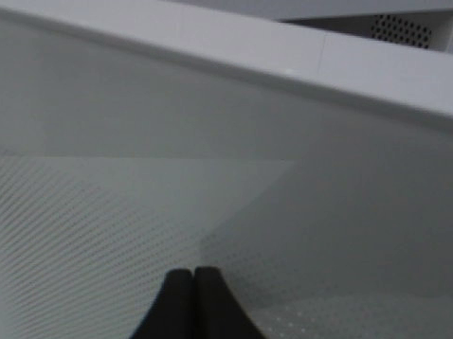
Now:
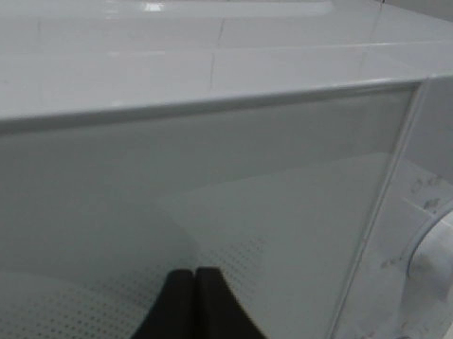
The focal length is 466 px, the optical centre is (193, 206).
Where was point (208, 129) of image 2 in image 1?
out of view
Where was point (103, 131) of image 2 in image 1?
out of view
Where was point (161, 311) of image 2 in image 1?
on the gripper
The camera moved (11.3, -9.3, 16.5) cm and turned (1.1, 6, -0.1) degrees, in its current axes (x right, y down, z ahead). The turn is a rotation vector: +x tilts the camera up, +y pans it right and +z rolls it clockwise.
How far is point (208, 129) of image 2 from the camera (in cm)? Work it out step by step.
In image 1: out of view, so can't triangulate
Estimated depth ≈ 10.7 cm
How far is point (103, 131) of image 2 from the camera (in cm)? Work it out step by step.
In image 1: out of view, so can't triangulate
Estimated depth ≈ 9.7 cm
